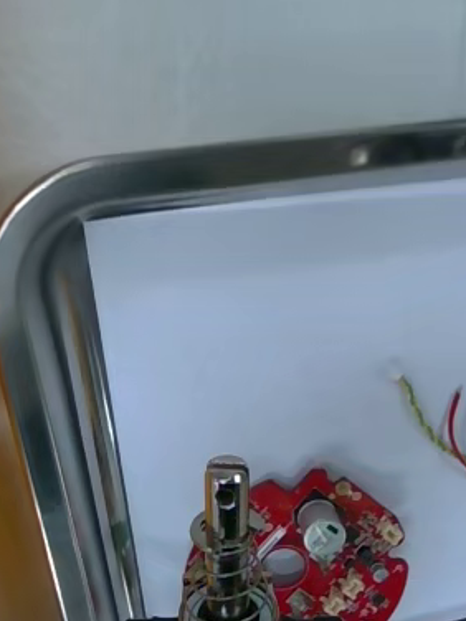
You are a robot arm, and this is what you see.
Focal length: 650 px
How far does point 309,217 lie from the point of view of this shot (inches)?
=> 8.7 inches
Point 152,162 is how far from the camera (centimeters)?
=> 17.9 centimeters
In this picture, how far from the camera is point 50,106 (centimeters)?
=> 19.7 centimeters
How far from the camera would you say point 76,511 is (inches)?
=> 8.4 inches
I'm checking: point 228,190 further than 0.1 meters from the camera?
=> yes
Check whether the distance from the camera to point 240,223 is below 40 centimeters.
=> yes
